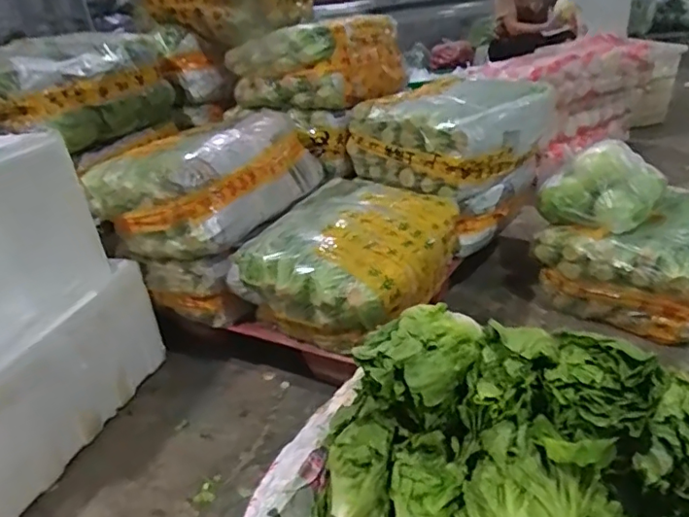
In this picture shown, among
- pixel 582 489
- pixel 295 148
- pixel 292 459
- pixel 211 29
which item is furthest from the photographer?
pixel 211 29

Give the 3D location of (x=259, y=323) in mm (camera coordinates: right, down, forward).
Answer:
(-205, 157, 1317)

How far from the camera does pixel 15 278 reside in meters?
1.239

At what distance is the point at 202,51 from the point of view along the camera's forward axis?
74.31 inches

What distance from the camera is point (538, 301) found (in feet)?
4.985

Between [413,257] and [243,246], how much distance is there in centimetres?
39.5

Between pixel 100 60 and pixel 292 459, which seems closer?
pixel 292 459

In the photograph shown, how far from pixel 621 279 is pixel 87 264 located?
131.7 centimetres

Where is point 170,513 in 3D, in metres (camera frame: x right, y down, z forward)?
(-0.335, 0.492, 1.047)

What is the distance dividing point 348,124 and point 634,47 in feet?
4.715

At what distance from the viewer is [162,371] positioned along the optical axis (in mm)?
1431

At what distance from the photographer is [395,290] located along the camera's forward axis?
1.091 m

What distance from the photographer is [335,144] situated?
63.92 inches

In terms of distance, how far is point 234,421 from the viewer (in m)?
1.242

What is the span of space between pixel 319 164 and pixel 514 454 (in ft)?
3.808

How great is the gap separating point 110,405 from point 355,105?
3.428 feet

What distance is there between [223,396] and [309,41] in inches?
40.18

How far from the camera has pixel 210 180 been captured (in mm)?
1240

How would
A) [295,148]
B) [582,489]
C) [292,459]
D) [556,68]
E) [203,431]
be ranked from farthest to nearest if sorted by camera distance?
[556,68]
[295,148]
[203,431]
[292,459]
[582,489]

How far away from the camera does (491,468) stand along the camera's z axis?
532 millimetres

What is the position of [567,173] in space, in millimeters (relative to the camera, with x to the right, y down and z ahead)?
(608, -232, 1483)

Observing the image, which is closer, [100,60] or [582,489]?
[582,489]

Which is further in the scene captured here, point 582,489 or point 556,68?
point 556,68
